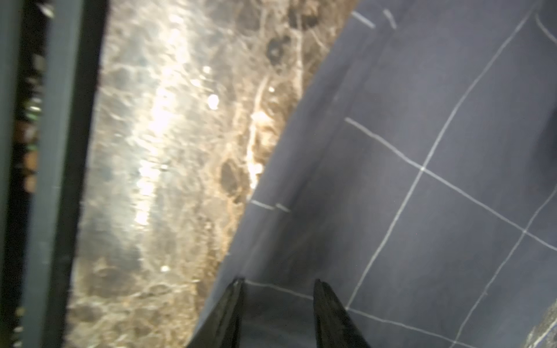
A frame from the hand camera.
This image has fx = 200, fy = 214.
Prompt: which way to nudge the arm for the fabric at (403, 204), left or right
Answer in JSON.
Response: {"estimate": "right"}

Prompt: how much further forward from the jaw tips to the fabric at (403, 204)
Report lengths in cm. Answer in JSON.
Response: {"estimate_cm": 2.9}

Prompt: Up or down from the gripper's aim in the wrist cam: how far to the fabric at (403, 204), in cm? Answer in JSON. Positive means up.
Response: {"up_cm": 2.7}

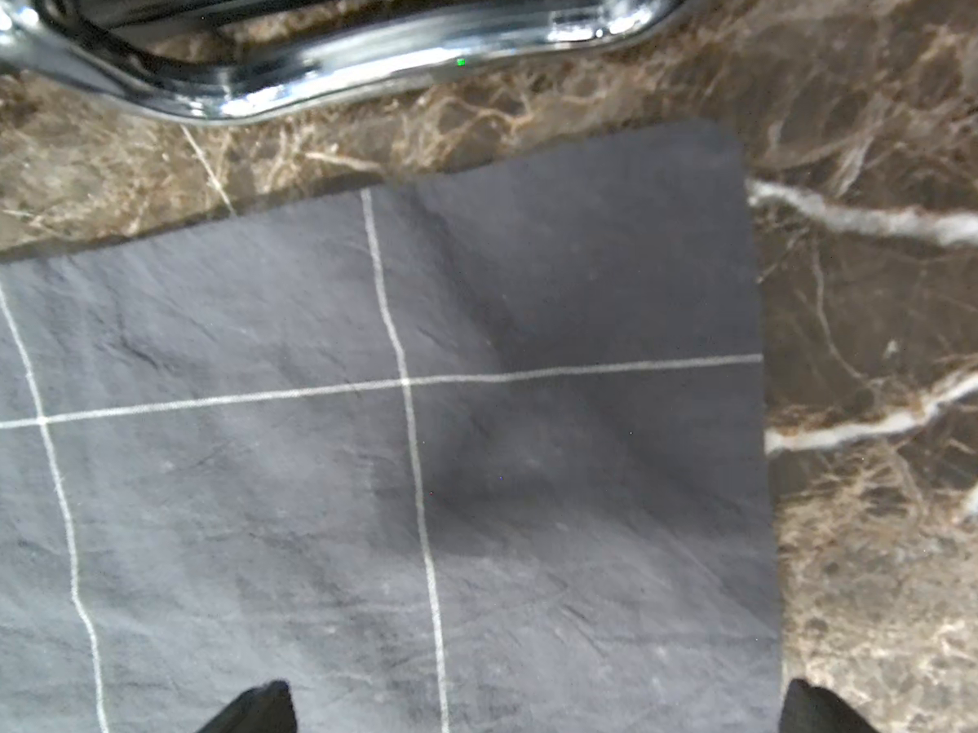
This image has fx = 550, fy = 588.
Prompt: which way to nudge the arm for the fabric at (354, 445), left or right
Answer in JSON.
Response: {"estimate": "left"}

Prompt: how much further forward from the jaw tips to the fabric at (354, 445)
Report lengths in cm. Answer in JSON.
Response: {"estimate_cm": 4.7}

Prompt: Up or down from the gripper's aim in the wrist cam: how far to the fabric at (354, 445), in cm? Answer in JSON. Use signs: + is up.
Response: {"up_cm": 2.0}

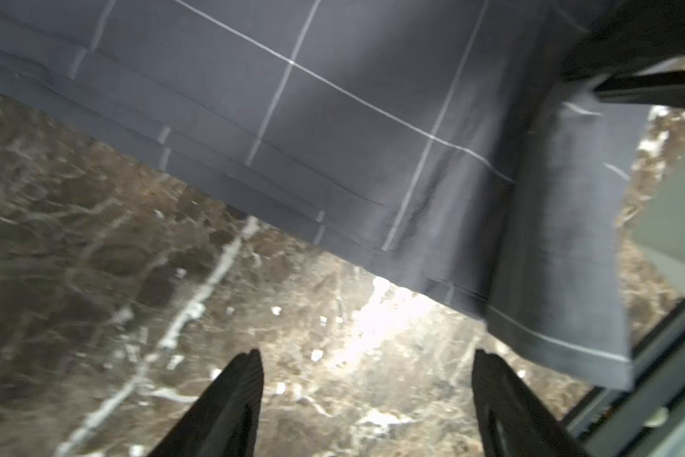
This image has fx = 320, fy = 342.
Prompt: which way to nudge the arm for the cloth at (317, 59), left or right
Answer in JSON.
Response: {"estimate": "left"}

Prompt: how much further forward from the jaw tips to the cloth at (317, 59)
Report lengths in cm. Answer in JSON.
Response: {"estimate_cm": 10.2}

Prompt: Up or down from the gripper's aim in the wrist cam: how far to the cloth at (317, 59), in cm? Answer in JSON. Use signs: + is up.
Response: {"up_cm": 7.1}

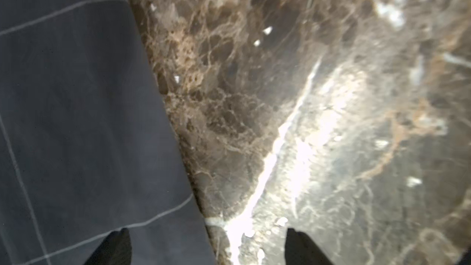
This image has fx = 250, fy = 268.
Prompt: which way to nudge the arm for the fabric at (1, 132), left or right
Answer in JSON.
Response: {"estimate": "left"}

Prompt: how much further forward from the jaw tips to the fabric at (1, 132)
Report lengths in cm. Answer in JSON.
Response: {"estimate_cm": 5.3}

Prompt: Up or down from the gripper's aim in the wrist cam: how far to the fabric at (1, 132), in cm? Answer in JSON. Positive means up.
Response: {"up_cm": 1.2}

